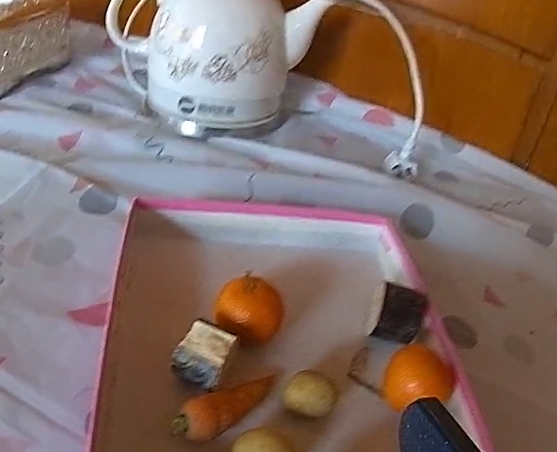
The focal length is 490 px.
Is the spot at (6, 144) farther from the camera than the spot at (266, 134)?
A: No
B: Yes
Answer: A
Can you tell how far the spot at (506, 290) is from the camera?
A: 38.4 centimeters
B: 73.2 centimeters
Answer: A
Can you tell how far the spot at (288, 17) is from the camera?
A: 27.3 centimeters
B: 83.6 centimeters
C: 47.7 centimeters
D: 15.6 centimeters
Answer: C
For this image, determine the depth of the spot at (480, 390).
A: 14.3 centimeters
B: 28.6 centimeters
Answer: B
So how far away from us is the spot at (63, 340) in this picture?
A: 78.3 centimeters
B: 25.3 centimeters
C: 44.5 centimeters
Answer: B
